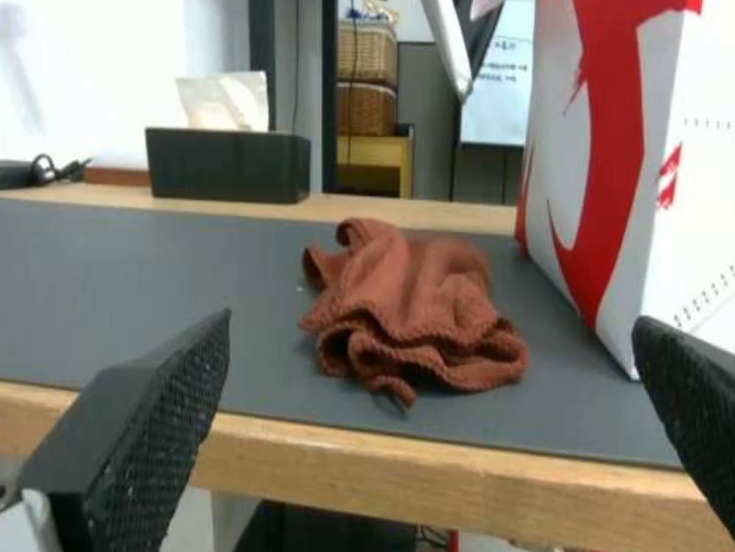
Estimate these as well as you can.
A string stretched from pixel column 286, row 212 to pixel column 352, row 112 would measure 1.704 meters.
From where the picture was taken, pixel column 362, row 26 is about 2.255 meters away.
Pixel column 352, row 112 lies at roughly 2.302 meters from the camera.
